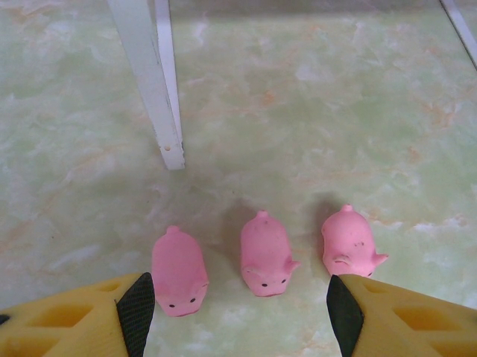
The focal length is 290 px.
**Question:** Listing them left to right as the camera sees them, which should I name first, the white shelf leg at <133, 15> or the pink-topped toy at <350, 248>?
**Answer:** the white shelf leg

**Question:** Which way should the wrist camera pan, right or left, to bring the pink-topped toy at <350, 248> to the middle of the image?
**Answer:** right

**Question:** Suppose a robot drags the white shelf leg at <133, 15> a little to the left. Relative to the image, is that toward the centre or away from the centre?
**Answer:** away from the centre

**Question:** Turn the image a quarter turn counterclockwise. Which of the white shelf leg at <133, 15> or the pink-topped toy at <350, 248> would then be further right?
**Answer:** the pink-topped toy

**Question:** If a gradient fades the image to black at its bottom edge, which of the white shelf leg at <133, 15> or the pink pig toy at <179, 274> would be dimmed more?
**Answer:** the pink pig toy

